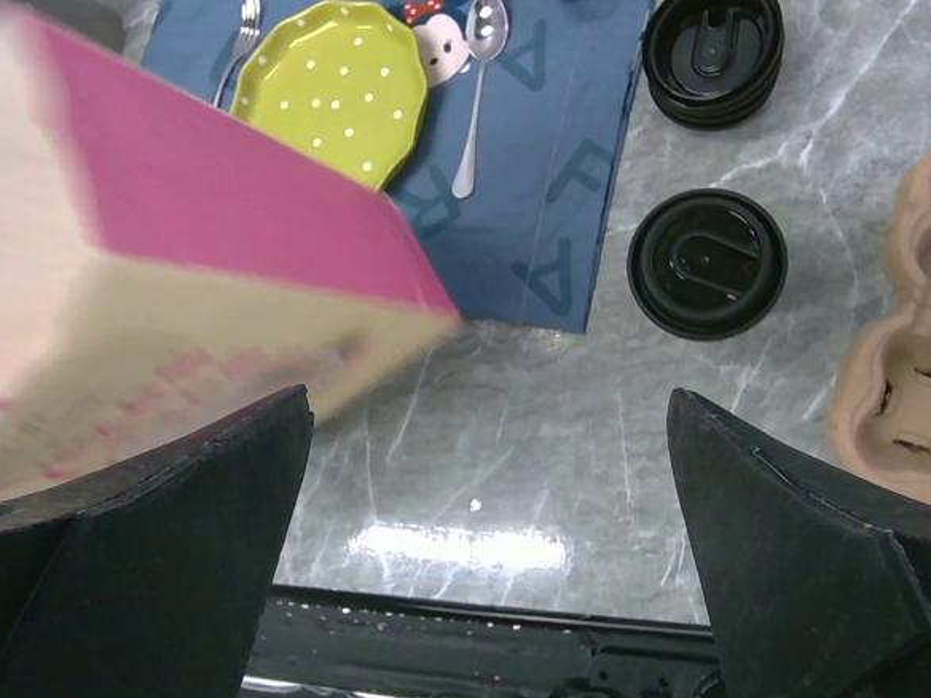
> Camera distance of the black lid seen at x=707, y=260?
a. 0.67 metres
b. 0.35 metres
b
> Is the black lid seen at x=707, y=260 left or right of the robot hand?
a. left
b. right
b
